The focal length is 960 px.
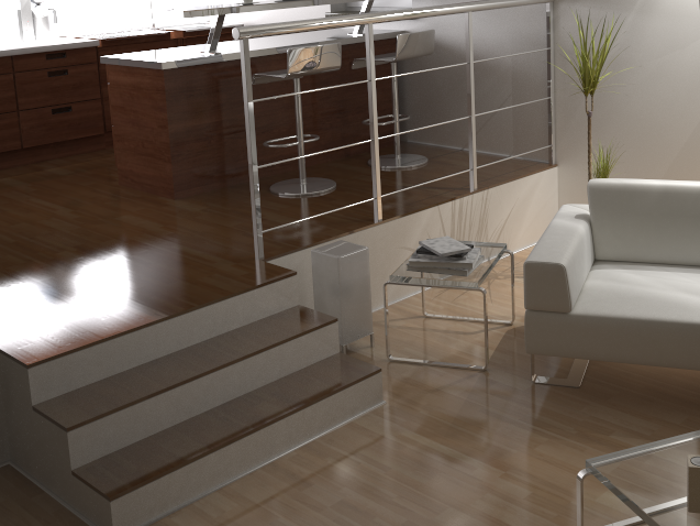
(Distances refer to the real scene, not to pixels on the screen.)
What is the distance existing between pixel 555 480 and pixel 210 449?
1183 millimetres

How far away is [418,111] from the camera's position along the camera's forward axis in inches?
260

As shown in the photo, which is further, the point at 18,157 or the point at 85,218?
the point at 18,157

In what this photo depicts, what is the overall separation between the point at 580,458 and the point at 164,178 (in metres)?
3.03

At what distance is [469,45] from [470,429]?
2261 mm

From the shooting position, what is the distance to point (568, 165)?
580 cm

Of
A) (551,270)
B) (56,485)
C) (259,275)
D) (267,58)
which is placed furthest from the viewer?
(267,58)

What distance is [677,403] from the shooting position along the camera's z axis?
3.84 m

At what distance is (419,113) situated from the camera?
6.61 metres

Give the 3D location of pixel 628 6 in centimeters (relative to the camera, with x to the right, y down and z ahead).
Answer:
(156, -143, 520)

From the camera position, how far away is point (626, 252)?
167 inches

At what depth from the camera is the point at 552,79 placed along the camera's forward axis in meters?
5.69

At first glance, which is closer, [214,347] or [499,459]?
[499,459]

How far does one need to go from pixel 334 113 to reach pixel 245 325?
248 centimetres

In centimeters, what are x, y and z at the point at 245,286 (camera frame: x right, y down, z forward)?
(-43, 9, 409)

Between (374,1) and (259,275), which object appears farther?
(374,1)

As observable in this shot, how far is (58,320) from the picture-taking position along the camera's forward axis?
3.85m

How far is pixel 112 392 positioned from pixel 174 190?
2.14 m

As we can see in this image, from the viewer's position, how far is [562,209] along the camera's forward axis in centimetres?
444

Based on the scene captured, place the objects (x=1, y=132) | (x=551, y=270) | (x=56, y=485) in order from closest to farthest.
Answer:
1. (x=56, y=485)
2. (x=551, y=270)
3. (x=1, y=132)

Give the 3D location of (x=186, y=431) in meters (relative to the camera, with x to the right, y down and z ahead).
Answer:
(-0.58, 0.59, 3.58)

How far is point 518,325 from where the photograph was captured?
4.69m

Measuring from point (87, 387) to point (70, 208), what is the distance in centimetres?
211
